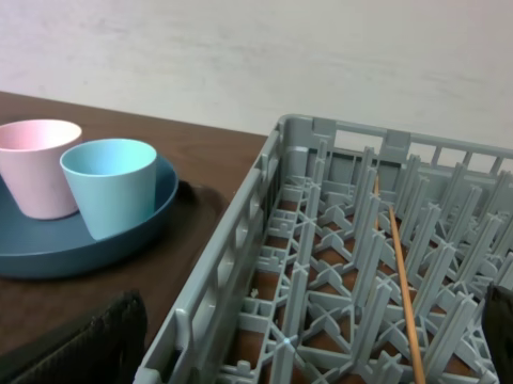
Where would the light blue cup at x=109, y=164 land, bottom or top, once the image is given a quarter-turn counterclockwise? bottom
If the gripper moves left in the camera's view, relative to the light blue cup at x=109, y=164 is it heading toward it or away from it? toward it
